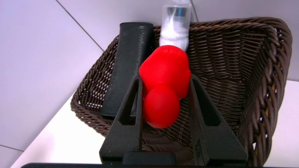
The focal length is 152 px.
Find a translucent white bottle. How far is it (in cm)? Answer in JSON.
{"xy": [175, 25], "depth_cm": 20.5}
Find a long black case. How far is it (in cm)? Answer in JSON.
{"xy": [130, 58], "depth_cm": 24.9}
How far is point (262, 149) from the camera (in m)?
0.108
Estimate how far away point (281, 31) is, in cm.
15.0
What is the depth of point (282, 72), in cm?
12.9
